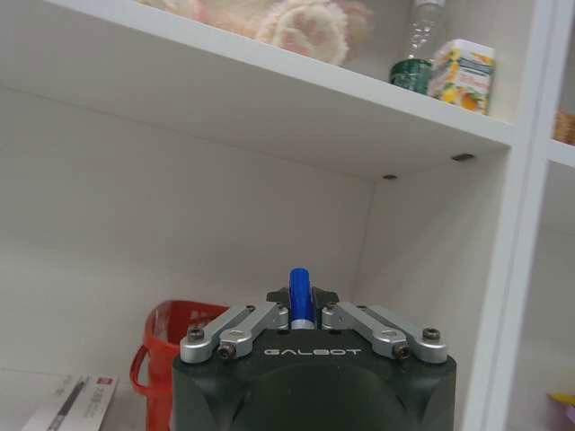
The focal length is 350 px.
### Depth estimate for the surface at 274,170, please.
47.5 centimetres

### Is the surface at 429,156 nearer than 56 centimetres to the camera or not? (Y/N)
Y

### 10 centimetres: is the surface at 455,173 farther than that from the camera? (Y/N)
Y

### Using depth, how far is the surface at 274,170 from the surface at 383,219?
15.8 centimetres

